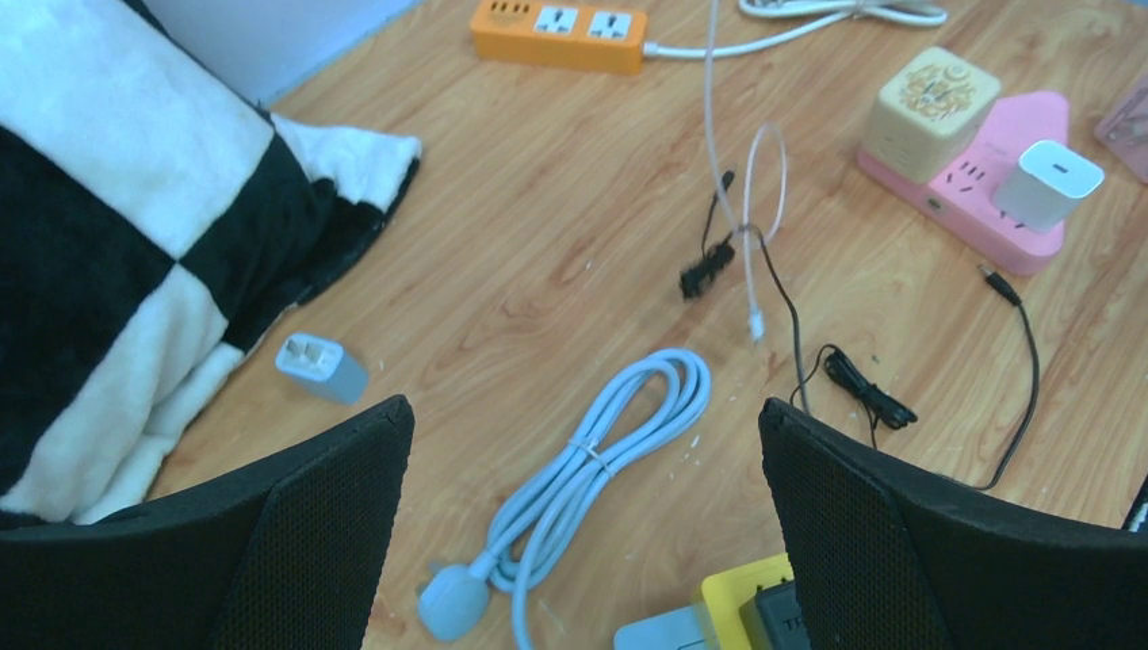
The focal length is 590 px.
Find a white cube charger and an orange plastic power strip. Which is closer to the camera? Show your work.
White cube charger: at (1053, 176), depth: about 34.9 cm
Orange plastic power strip: at (576, 37), depth: about 50.9 cm
Comparison: 34.9 < 50.9
Closer: white cube charger
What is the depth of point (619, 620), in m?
0.321
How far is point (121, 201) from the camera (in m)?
0.316
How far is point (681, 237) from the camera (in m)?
0.438
